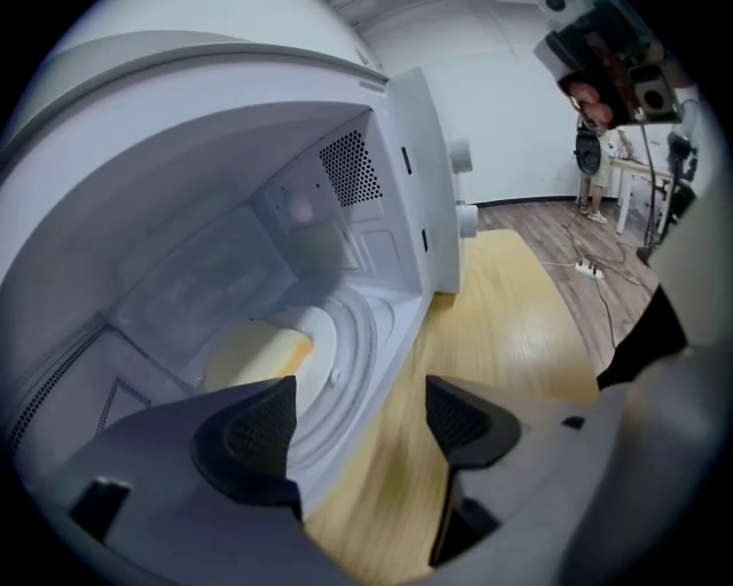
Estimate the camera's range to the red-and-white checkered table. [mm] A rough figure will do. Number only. Not in view
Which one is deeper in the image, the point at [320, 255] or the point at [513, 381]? point at [320, 255]
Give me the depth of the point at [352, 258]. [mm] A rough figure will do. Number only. 205
